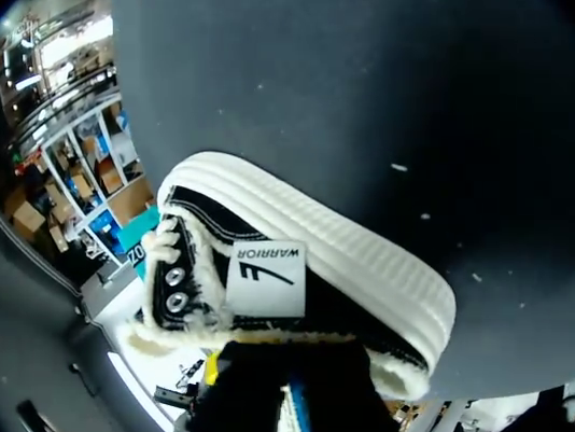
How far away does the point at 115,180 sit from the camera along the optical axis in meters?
2.207

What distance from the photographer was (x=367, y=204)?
9.8 cm

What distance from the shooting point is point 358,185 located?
0.097m

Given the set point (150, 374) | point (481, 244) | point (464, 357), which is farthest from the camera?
point (150, 374)

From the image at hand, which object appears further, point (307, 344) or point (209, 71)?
point (209, 71)

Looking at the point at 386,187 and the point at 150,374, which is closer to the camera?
the point at 386,187

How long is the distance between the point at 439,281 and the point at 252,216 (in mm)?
100

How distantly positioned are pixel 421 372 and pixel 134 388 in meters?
4.266

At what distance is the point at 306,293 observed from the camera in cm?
9.4

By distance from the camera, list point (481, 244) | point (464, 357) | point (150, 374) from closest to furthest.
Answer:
point (481, 244)
point (464, 357)
point (150, 374)

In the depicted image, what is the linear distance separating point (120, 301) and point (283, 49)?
4.567m

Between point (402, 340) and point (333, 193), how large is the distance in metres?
0.076

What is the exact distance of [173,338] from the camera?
7.7 cm

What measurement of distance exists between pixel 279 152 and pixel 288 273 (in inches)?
2.50

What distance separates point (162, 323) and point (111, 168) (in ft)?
9.638

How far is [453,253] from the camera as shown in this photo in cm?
7.7

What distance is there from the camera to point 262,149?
12.7cm

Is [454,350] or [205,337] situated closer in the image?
[205,337]

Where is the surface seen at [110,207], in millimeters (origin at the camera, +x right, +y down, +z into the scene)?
(-2255, -157, 2231)

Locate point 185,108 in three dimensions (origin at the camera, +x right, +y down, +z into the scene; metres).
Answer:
(-0.084, -0.091, 0.159)

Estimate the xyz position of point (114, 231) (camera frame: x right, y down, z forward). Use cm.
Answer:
(-266.2, 17.7, 273.2)

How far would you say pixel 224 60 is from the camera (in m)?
0.102

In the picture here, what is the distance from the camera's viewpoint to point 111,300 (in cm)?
304.4
